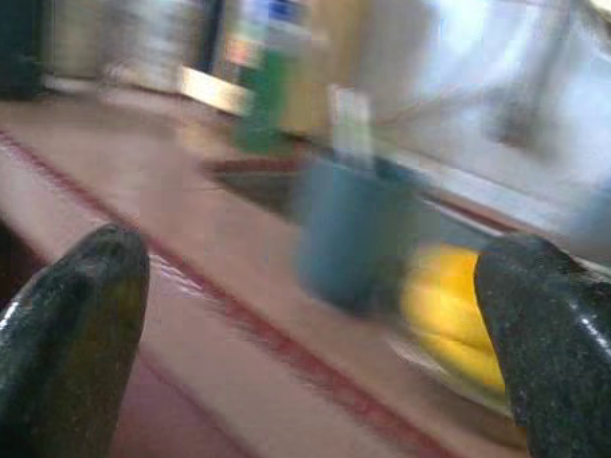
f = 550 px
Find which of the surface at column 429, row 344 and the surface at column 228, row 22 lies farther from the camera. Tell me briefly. The surface at column 228, row 22, by depth.
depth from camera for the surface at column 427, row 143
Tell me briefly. It's about 33.5 in away.
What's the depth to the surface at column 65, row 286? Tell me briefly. Depth: 2.7 in.
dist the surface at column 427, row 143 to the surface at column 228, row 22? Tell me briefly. 14.3 in
